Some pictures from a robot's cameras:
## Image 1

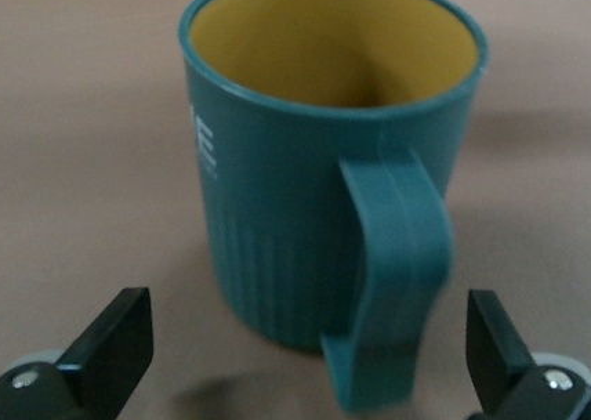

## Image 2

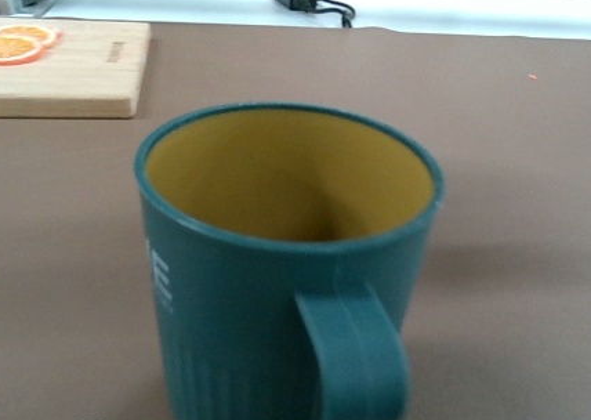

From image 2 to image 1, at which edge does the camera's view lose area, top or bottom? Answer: top
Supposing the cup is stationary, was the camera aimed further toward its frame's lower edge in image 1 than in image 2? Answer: yes
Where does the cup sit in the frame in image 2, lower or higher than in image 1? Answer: lower
